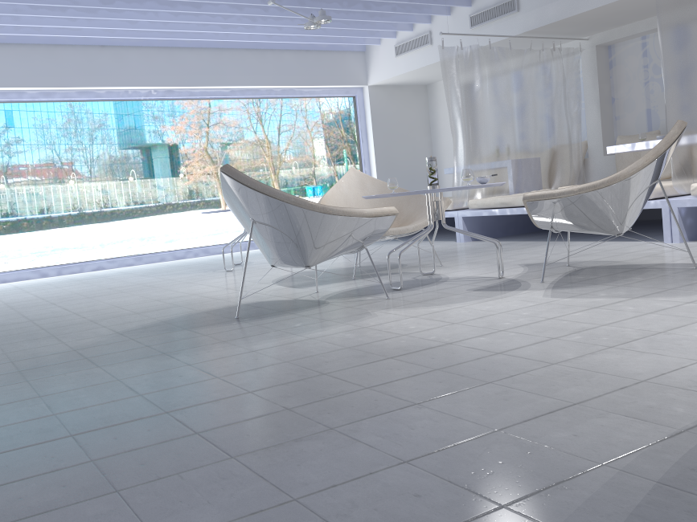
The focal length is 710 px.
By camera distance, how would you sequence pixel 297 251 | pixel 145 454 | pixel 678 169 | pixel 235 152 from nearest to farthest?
pixel 145 454, pixel 297 251, pixel 678 169, pixel 235 152

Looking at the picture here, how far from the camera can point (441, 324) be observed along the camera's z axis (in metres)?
2.83

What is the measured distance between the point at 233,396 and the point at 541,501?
3.53 ft

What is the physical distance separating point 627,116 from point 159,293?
5364 mm

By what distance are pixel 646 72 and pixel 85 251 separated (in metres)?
7.11

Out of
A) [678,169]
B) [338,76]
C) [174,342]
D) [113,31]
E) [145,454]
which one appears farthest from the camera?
[338,76]

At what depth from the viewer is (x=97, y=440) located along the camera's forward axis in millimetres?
1769

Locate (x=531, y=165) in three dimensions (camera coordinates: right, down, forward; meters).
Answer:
(1.88, -0.99, 7.32)

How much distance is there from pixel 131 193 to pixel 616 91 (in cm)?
625

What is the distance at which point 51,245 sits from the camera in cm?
917

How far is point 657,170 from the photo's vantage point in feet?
11.6

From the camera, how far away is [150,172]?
32.2 ft

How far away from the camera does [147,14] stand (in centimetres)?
691

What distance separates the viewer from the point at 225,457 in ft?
5.12

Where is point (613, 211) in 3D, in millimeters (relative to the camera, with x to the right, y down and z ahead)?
(1301, -243, 3513)

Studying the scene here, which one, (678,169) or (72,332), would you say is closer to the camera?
(72,332)

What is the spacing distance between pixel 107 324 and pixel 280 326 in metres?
1.14

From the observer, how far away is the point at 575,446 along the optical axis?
1.43 m

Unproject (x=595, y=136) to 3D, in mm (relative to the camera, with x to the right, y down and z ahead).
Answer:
(2688, -1354, 7782)

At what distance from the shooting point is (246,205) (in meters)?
3.50

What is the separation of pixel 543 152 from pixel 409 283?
376cm

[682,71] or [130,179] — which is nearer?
[682,71]

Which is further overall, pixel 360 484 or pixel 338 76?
pixel 338 76
